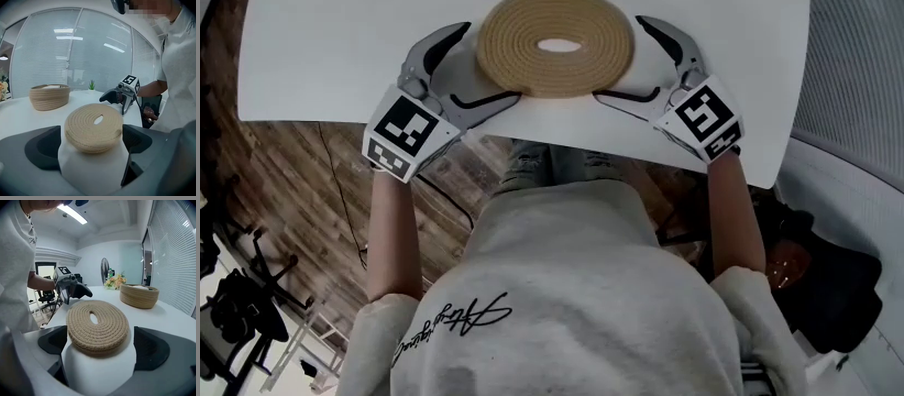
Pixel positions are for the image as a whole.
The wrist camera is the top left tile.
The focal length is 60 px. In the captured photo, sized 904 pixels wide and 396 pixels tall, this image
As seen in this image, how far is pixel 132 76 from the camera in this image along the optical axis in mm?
254

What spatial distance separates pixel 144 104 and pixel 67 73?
1539 mm

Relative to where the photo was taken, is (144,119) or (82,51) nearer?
(82,51)

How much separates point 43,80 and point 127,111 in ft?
3.18

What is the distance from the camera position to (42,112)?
15.4 cm

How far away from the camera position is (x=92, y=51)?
663mm

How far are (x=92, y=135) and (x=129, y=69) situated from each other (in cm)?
118.0

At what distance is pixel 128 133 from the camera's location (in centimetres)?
6.6

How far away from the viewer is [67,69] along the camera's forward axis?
0.63 metres

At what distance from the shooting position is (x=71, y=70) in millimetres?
659

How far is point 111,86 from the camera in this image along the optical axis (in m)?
0.92

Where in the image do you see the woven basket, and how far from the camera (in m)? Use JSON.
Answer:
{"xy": [49, 96], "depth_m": 0.169}

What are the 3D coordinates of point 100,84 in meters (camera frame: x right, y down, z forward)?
(0.038, -0.197, 0.848)

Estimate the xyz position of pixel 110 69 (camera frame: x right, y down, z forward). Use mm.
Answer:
(200, -438, 828)

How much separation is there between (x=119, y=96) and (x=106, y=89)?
61.8cm

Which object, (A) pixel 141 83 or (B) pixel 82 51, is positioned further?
(A) pixel 141 83

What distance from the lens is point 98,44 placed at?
25.72 inches

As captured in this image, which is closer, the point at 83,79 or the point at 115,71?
the point at 83,79
